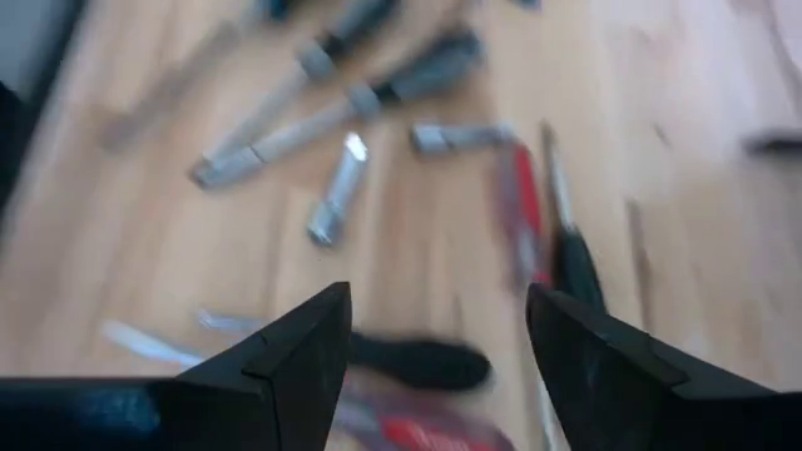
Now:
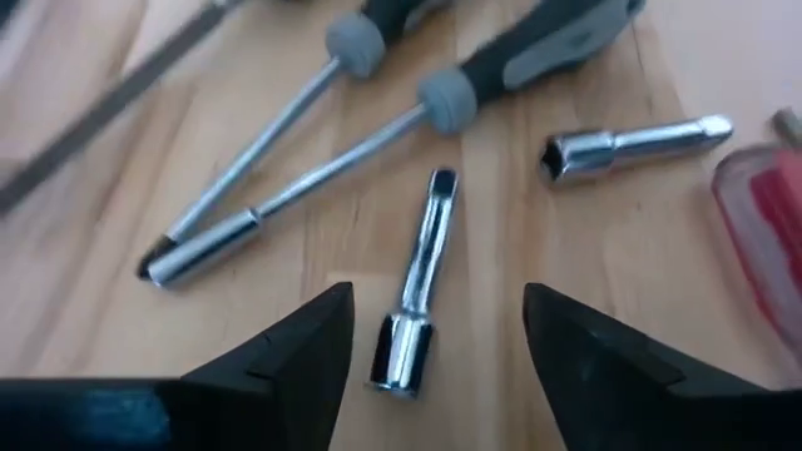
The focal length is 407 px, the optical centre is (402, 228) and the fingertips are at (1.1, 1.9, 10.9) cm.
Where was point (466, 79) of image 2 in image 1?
[374, 93]
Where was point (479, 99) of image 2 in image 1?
[381, 102]
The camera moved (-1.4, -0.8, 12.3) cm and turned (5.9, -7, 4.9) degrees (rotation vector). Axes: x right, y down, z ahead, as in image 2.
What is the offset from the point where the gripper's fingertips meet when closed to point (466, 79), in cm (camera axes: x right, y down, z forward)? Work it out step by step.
In image 1: (374, 93)
Lens distortion: small
With the camera's turn undone = (374, 93) rotated by (-5.9, 7, -4.9) degrees = (415, 139)
Shift in y = 139 − 79 = 60 px
Pixels from centre = 139 − 228 = -89 px
Depth = (focal length × move down − pixels from centre × move ahead) ÷ shift = (407 × (-0.8) − (-89) × 12.3) ÷ 60 = (-325.6 − (-1094.7)) ÷ 60 = 769.1 ÷ 60 = 12.8 cm
Right of the camera = (x − centre x) × depth ÷ focal length = (466 − 402) × 12.8 ÷ 407 = 2.0 cm
Down from the camera = (y − centre y) × depth ÷ focal length = (79 − 228) × 12.8 ÷ 407 = -4.7 cm
From the fingertips = (right, down, depth) − fingertips = (2.0, -4.7, 12.8) − (1.1, 1.9, 10.9) = (0.9, -6.6, 1.9) cm
Between the fingers? no
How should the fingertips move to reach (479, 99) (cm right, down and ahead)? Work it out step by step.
In image 1: (381, 102)
Lens distortion: small
With the camera's turn undone = (381, 102) rotated by (-5.9, 7, -4.9) degrees = (422, 147)
Shift in x = 422 − 479 = -57 px
Pixels from centre = 422 − 402 = 20 px
Depth = (focal length × move right − pixels from centre × move ahead) ÷ shift = (407 × (-1.4) − 20 × 12.3) ÷ (-57) = (-569.8 − 246) ÷ (-57) = -815.8 ÷ (-57) = 14.3 cm
Right of the camera = (x − centre x) × depth ÷ focal length = (479 − 402) × 14.3 ÷ 407 = 2.7 cm
Down from the camera = (y − centre y) × depth ÷ focal length = (99 − 228) × 14.3 ÷ 407 = -4.5 cm
From the fingertips = (right, down, depth) − fingertips = (2.7, -4.5, 14.3) − (1.1, 1.9, 10.9) = (1.6, -6.4, 3.4) cm
Between the fingers? no
